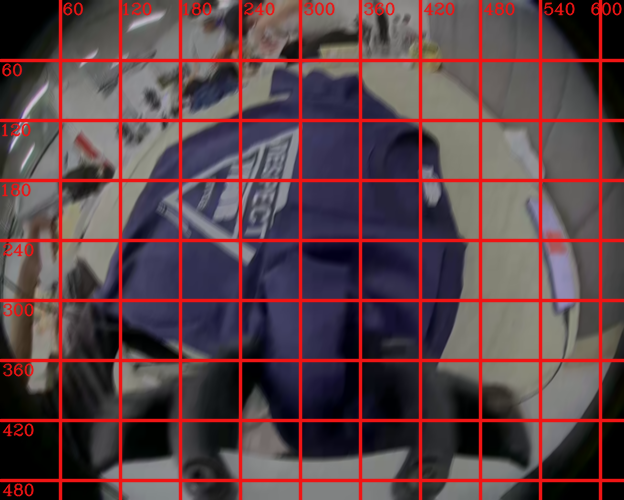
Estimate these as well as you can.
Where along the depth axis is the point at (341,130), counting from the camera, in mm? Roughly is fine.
Roughly 216 mm

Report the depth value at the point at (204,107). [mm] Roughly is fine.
Roughly 482 mm

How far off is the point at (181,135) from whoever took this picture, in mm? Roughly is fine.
Roughly 391 mm

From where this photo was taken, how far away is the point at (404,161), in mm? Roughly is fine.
Roughly 162 mm

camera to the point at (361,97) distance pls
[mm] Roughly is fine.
Roughly 240 mm

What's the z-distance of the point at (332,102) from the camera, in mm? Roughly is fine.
Roughly 240 mm

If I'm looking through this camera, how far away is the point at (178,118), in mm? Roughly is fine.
Roughly 552 mm

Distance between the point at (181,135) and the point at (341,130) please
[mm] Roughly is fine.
Roughly 498 mm

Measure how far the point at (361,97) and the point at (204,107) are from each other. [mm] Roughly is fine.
Roughly 616 mm

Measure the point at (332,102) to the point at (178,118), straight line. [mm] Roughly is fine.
Roughly 800 mm

